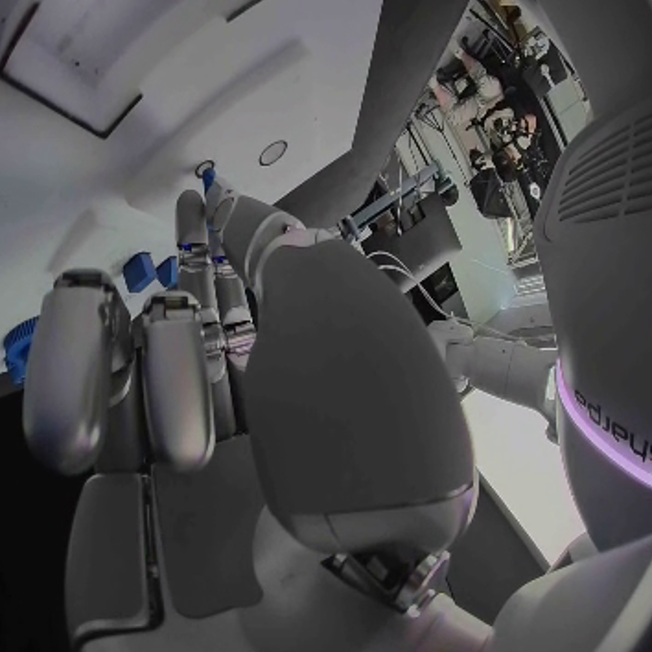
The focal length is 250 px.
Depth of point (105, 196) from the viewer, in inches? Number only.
3.2
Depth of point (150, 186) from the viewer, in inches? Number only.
4.0
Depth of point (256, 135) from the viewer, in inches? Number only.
4.9
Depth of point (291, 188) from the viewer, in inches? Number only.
9.7
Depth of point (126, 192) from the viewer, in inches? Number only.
3.6
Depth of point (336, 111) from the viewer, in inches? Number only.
6.3
